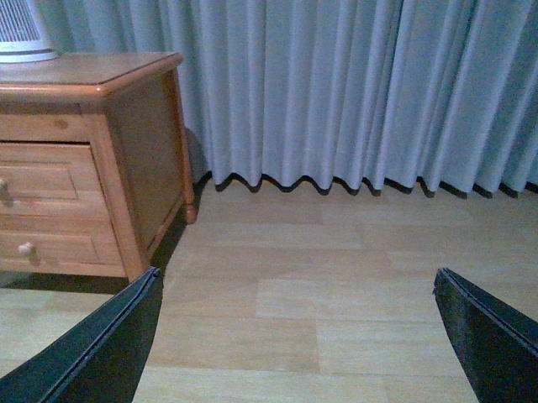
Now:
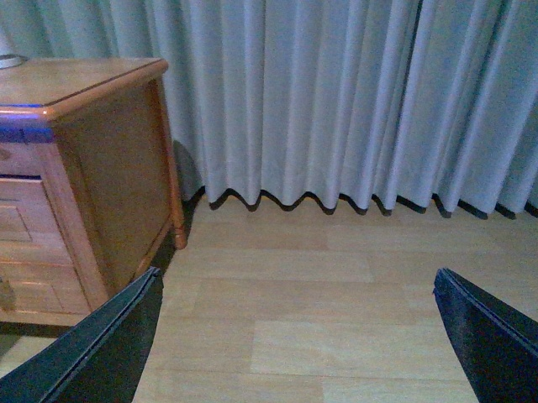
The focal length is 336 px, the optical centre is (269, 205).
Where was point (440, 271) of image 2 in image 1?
on the gripper
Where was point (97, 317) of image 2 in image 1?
on the gripper
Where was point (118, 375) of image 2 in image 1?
on the gripper
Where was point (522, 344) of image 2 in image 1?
on the gripper
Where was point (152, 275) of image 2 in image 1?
on the gripper
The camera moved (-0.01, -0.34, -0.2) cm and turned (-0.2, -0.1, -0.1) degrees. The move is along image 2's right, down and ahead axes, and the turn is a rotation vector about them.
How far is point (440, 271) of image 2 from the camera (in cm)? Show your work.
In image 1: it moves with the camera, so can't triangulate
Depth ≈ 10.0 cm
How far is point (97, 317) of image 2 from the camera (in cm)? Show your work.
In image 1: it moves with the camera, so can't triangulate
Depth ≈ 7.7 cm
